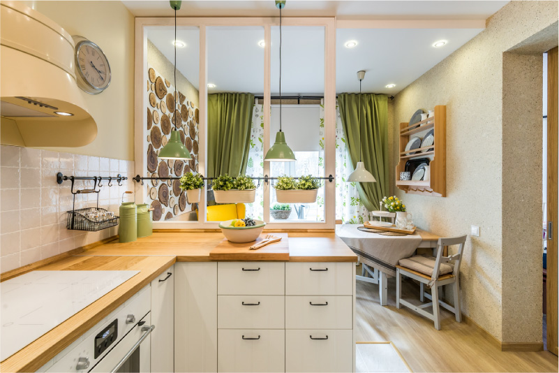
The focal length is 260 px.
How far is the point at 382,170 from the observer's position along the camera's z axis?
414 cm

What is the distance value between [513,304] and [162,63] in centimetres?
412

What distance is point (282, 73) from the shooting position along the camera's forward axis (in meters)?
3.42

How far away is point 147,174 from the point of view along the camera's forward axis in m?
2.38

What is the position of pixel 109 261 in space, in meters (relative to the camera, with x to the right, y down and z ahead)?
(-0.96, 0.42, 1.44)

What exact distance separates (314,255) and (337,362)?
2.12 feet

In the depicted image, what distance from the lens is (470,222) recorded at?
252cm

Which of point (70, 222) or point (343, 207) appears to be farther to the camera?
point (343, 207)

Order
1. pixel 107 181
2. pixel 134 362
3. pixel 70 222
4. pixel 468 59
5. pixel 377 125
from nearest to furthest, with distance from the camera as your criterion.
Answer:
pixel 134 362
pixel 70 222
pixel 107 181
pixel 468 59
pixel 377 125

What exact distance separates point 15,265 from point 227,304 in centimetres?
105

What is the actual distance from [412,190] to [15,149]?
386cm

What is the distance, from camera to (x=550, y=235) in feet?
6.80

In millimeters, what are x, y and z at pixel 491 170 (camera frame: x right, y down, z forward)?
(1847, -143, 2223)

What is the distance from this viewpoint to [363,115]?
414 cm

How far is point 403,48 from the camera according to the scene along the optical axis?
2.73m

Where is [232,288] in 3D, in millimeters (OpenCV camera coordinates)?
(-284, 613, 1530)

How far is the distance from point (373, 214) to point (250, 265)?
8.10 feet

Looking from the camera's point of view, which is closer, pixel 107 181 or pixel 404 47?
pixel 107 181

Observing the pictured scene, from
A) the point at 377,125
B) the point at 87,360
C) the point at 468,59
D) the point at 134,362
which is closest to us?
the point at 87,360

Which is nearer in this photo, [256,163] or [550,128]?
[550,128]

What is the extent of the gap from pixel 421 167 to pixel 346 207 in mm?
1385

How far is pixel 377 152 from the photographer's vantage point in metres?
4.14

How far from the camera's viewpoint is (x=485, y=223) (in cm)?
231
